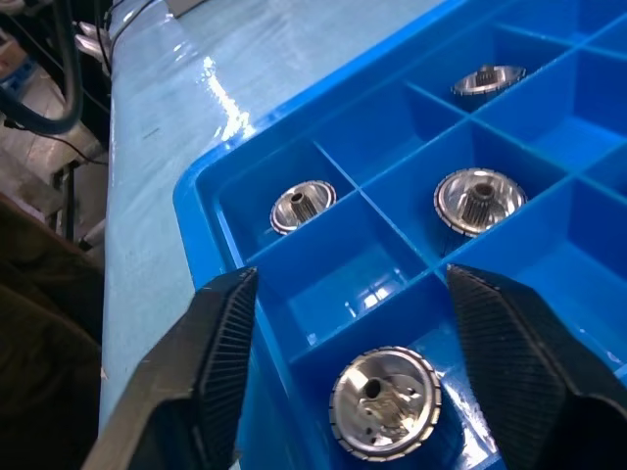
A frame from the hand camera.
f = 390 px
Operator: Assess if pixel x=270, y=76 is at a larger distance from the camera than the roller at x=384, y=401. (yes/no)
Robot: yes
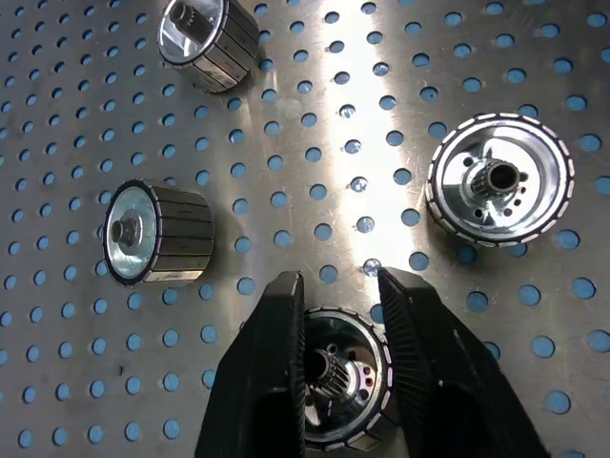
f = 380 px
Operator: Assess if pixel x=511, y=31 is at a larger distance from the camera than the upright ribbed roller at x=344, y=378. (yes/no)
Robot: yes
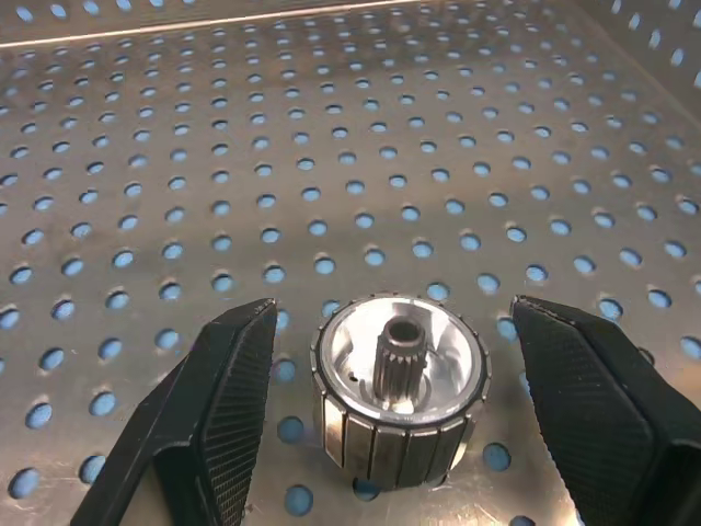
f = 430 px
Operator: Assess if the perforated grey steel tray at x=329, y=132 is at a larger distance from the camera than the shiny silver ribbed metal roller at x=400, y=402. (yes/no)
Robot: yes
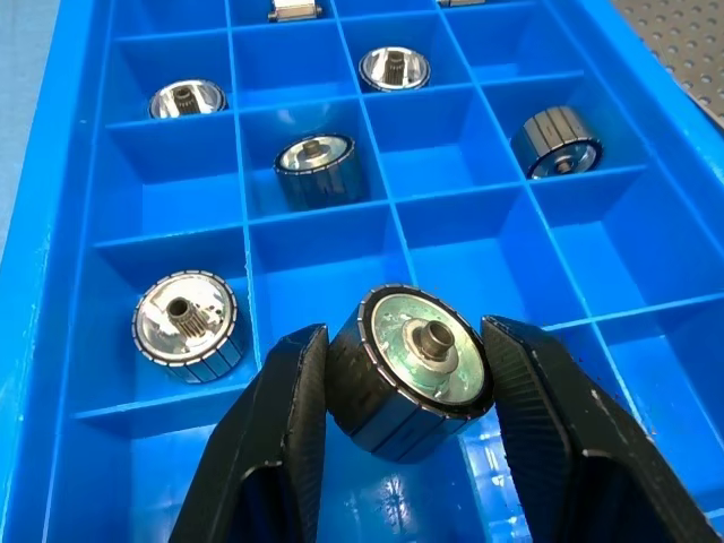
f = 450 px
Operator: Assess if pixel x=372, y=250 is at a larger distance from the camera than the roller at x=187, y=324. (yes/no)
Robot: yes
